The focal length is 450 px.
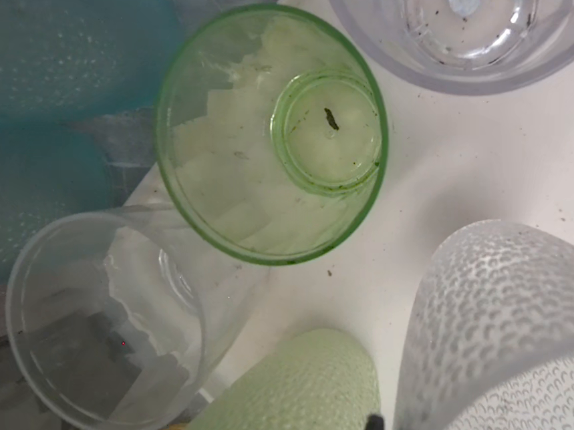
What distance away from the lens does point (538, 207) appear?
0.601 feet

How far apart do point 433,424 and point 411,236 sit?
0.141 meters

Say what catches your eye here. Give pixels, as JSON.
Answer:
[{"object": "short green glass", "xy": [270, 133]}]

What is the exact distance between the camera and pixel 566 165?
0.575 ft

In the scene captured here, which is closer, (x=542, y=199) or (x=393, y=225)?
(x=542, y=199)

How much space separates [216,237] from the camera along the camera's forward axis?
15.3cm

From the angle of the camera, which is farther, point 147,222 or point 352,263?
point 352,263

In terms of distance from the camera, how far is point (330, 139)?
21.0 cm

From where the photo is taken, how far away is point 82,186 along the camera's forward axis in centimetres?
24.2

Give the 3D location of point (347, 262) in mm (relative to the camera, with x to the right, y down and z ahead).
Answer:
(31, 21, 222)

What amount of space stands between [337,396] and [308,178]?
0.092m

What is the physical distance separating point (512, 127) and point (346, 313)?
0.116m

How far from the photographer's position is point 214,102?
0.168 m

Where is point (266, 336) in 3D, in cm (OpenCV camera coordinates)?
(-0.8, 5.7, 24.4)

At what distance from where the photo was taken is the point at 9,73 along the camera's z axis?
154mm

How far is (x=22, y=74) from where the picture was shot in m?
0.158

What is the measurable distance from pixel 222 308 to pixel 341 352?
0.200ft
